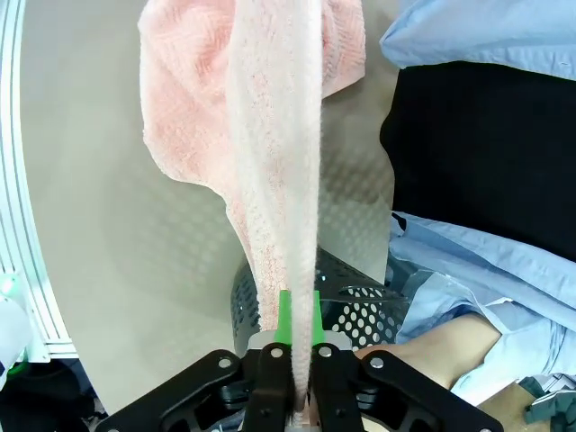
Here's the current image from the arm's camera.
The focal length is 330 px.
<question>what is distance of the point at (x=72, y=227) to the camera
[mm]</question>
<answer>approx. 405 millimetres</answer>
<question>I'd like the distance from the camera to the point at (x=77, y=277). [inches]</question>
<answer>approx. 16.8 inches</answer>
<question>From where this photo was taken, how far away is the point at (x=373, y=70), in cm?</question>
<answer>approx. 47.1 centimetres</answer>
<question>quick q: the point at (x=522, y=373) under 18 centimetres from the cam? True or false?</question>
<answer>false</answer>
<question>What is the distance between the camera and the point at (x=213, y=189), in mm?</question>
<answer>approx. 451 millimetres</answer>
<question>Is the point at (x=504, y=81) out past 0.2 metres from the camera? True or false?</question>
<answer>true</answer>
